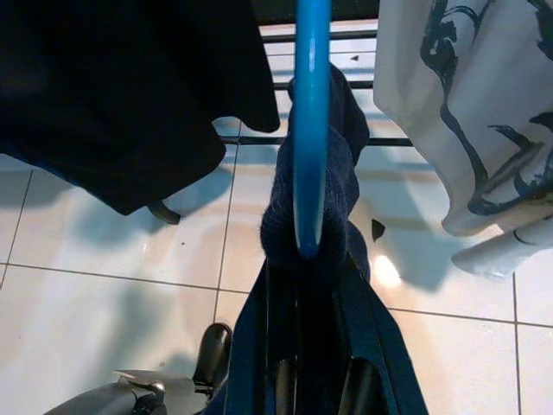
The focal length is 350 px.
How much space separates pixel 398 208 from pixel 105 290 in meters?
0.661

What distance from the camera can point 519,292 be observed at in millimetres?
635

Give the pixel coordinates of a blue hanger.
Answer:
(310,130)

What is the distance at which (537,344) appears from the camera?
0.612 m

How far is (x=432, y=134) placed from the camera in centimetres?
45.9

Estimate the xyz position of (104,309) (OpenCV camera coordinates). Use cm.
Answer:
(-37.7, 23.7, 76.1)

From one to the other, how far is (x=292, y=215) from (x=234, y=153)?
29.72 inches

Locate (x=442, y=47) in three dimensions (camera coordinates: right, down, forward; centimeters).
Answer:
(17.3, -16.0, 35.7)

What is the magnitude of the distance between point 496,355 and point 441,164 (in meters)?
0.398

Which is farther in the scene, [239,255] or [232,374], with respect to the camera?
[239,255]

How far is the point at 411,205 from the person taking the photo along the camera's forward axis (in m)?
0.705

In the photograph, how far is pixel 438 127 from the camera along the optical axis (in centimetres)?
43.8

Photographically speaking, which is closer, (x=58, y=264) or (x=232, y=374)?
(x=232, y=374)

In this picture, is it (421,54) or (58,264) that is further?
(58,264)

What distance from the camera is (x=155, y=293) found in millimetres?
751

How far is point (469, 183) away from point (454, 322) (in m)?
0.345

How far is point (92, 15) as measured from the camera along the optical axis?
0.302 meters

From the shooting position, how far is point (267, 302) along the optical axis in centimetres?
7.2
